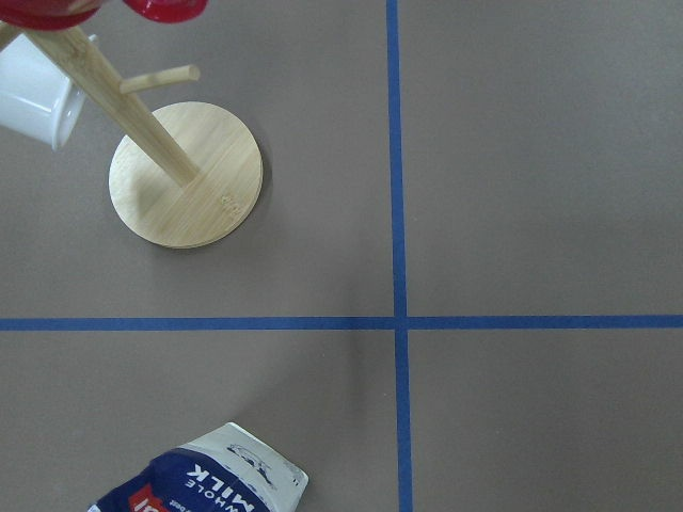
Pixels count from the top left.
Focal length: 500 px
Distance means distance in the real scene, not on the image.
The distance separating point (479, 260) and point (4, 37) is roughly 331 millimeters.
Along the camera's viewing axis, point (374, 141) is 425 millimeters out.
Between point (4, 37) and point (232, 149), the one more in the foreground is point (4, 37).
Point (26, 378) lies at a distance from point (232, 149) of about 250 millimeters.
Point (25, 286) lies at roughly 417 millimeters from the camera.
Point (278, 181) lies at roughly 422 millimeters from the camera.
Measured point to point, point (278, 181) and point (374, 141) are 89 millimeters apart.
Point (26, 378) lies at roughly 401 millimeters from the camera.
